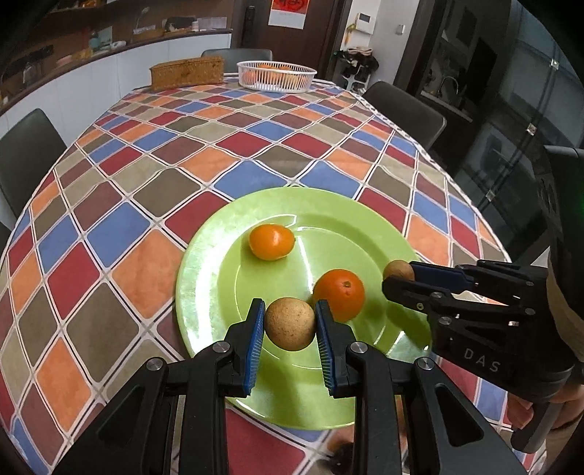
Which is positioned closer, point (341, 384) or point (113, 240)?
point (341, 384)

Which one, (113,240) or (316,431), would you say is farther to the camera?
(113,240)

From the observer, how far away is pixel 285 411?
0.366 feet

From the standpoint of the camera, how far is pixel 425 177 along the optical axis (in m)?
0.366

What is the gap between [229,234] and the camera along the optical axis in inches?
7.42

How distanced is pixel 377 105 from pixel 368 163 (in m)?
0.457

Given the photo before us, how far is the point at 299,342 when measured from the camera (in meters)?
0.104

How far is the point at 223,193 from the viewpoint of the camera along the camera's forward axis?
0.795ft

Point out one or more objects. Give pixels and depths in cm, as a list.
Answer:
- green plate (328,227): 22.4 cm
- woven box (187,73): 50.7 cm
- larger orange (339,293): 15.0 cm
- round brown fruit (289,323): 10.3 cm
- small orange fruit (271,242): 17.5 cm

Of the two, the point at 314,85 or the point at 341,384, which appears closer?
the point at 341,384

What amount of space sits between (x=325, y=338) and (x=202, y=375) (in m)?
0.050

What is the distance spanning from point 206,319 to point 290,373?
0.224ft

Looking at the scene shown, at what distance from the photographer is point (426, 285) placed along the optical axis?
0.402 ft

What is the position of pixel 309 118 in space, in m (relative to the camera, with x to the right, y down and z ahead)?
(0.043, -0.283, 0.430)

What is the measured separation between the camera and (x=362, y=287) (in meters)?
0.158

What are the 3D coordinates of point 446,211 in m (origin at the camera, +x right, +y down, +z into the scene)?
(0.267, -0.062, 0.310)

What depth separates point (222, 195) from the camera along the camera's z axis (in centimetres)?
24.0

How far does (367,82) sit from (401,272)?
211.5 centimetres
